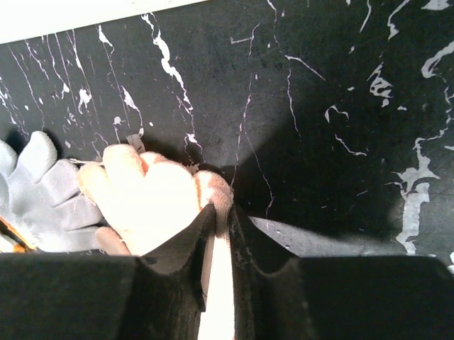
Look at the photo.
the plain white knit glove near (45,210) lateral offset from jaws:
18 centimeters left
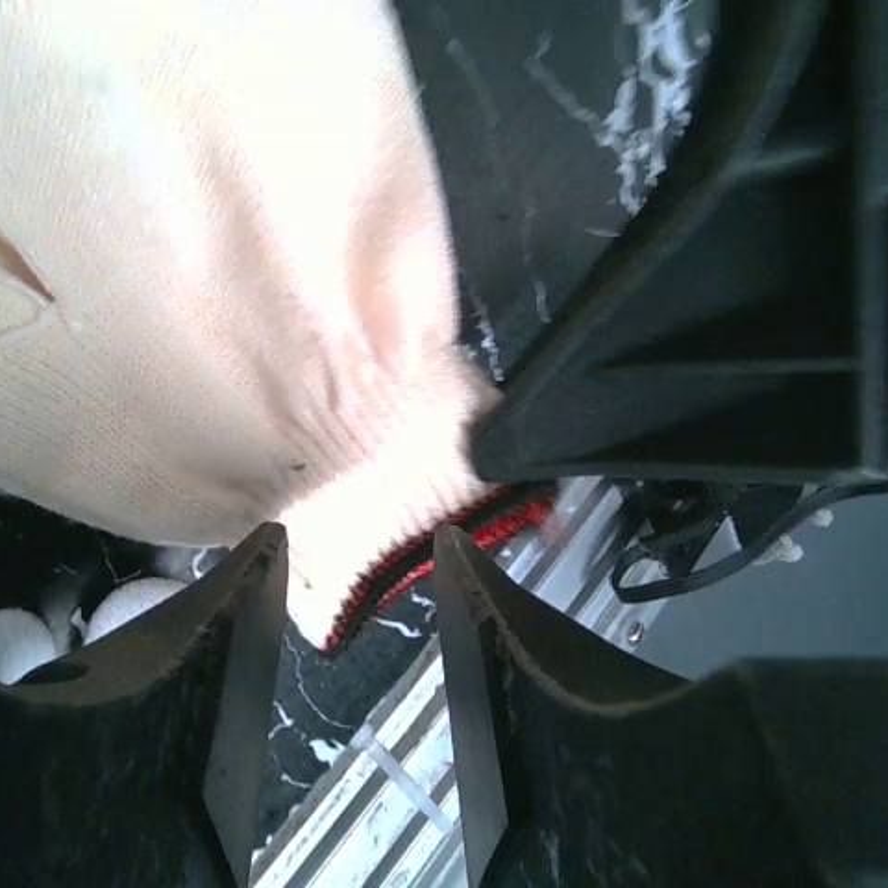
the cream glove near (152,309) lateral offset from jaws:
4 centimeters left
